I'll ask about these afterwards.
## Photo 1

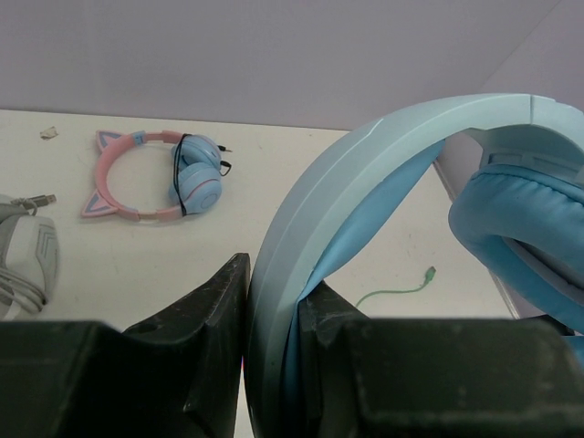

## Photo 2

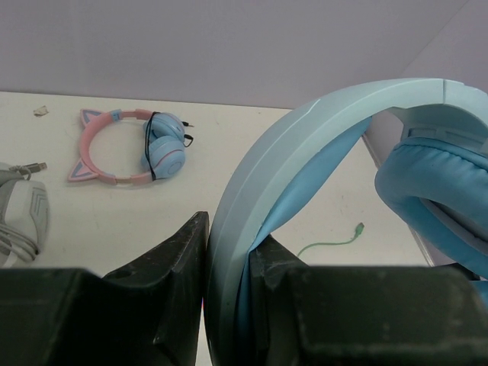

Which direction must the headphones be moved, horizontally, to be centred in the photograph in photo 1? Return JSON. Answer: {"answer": "right"}
